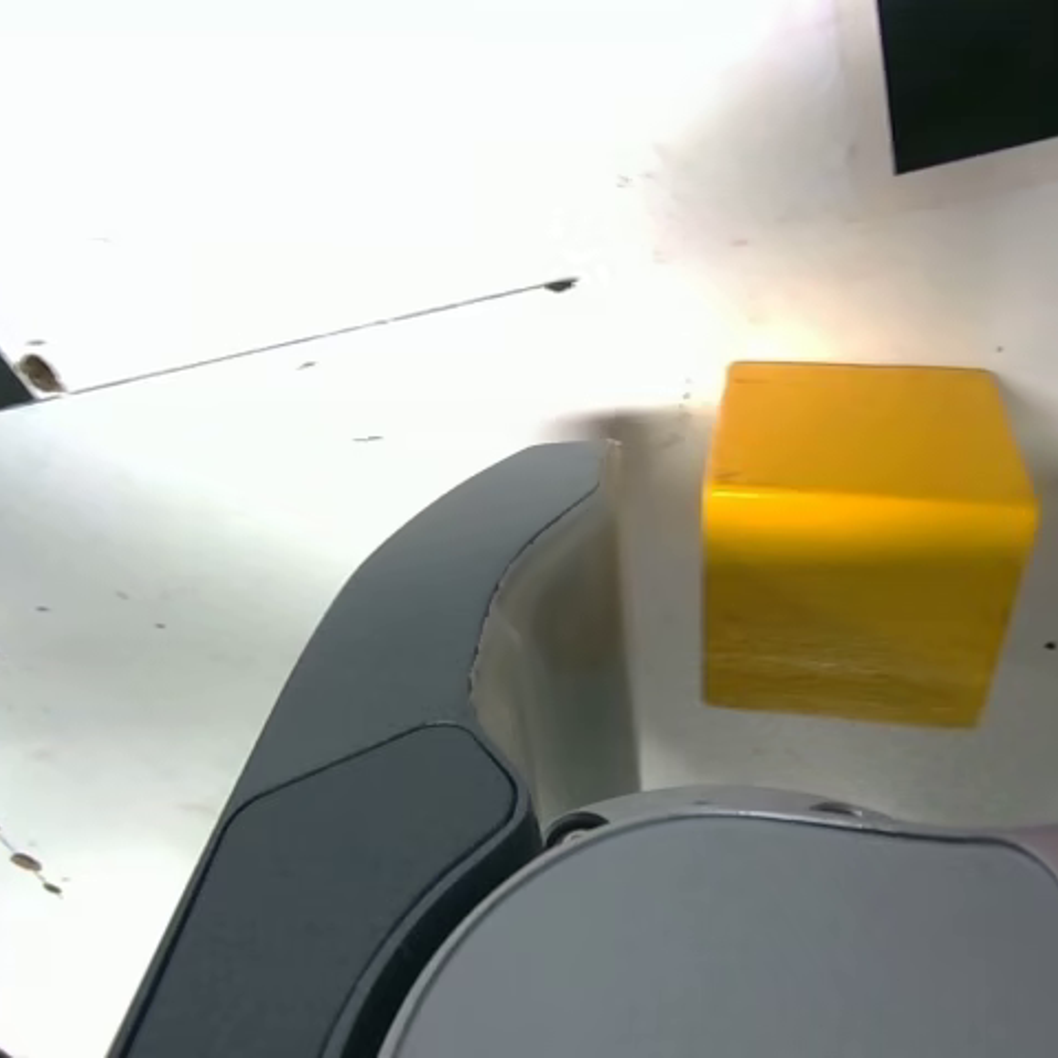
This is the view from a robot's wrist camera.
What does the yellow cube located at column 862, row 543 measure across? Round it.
Maybe 4 cm.

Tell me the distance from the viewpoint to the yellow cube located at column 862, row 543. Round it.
That's 11 cm.

